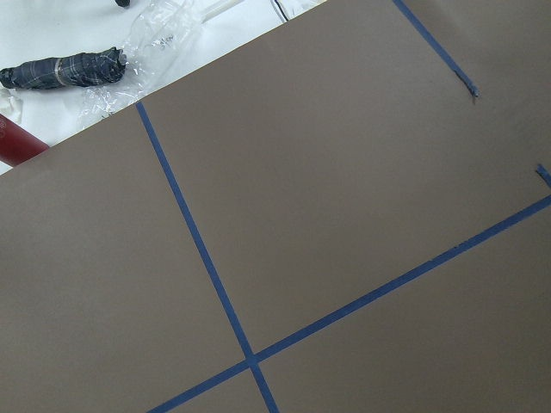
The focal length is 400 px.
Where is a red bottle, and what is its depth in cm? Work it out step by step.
Pixel: (13, 141)
Endpoints: (3, 162), (25, 130)
Size in pixels = √((25 − 3)² + (162 − 130)²) = 39 px
Real size ≈ 6.1 cm
Distance from the camera = focal length × real size ÷ size in pixels = 400 × 6.1 ÷ 39 = 62.6 cm
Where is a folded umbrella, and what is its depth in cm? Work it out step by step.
Pixel: (61, 66)
Endpoints: (61, 58), (66, 86)
Size in pixels = √((66 − 61)² + (86 − 58)²) = 28 px
Real size ≈ 4.9 cm
Distance from the camera = focal length × real size ÷ size in pixels = 400 × 4.9 ÷ 28 = 70.0 cm
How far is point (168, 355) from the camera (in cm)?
47.2
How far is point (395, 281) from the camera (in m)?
0.458
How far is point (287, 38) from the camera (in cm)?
58.4
